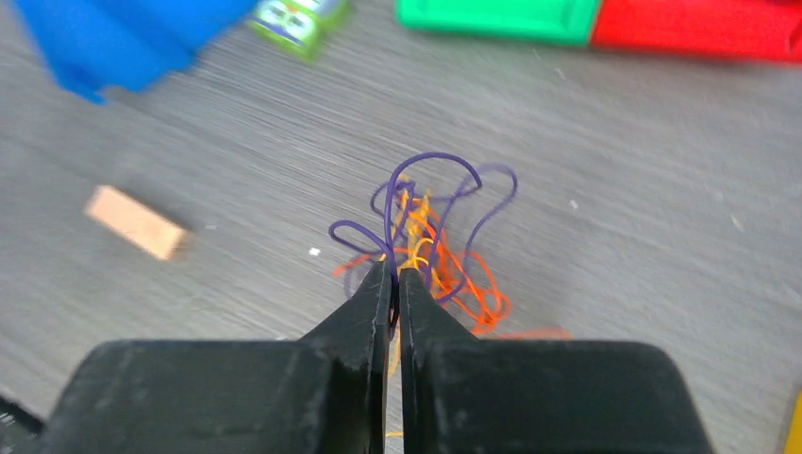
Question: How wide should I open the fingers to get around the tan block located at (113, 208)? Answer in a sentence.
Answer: Side to side, the width of the tan block located at (113, 208) is about 2.6 cm.

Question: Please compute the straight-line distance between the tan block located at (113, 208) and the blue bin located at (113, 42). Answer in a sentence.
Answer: The distance of the tan block located at (113, 208) from the blue bin located at (113, 42) is about 11.2 cm.

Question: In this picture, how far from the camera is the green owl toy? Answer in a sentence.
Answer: From the look of it, the green owl toy is 29.1 cm from the camera.

